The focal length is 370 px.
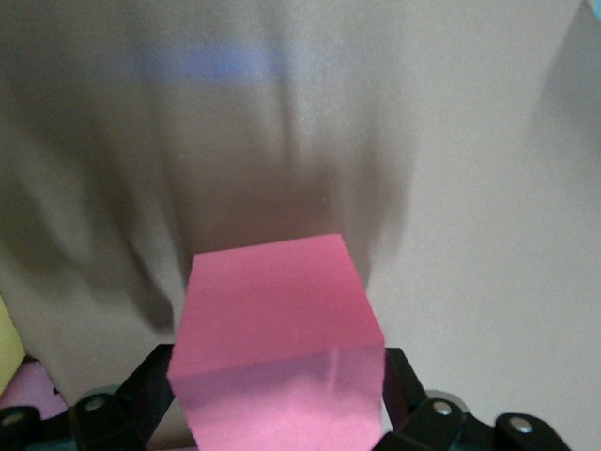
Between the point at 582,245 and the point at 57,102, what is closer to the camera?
the point at 57,102

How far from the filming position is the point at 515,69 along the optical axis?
0.125 meters

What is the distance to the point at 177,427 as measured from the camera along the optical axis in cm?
19.5

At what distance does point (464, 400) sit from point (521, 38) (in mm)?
196

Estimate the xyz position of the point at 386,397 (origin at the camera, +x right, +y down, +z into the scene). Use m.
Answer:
(0.033, 0.067, 0.144)

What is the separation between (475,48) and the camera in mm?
120

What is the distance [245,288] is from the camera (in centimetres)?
12.1

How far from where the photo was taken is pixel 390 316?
0.574 ft

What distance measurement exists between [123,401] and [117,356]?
2.29 inches

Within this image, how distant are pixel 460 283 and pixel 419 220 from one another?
1.73 inches

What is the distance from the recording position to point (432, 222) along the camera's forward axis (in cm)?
15.2

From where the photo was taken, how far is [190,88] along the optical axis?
0.375 feet

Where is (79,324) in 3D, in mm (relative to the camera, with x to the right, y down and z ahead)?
(-95, 40, 153)

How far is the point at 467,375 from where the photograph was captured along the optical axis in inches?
8.12

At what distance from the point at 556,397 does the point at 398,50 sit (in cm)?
23.9

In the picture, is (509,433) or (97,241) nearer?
(509,433)

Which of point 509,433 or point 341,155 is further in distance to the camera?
point 341,155

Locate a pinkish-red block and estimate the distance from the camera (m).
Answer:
(276, 320), 0.107 m
